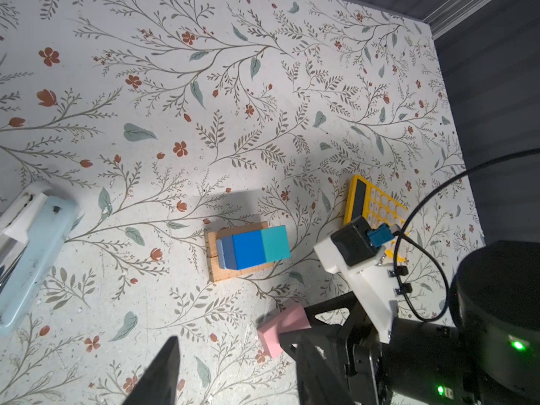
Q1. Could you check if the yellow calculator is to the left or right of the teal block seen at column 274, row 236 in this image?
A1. right

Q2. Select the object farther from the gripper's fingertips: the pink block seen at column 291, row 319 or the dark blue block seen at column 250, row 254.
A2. the pink block

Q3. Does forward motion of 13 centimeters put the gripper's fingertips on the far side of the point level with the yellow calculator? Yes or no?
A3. no

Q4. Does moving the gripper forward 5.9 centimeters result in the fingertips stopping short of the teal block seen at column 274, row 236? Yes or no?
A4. yes

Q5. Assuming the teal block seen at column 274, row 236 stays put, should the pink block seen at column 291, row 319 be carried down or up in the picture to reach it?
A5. up

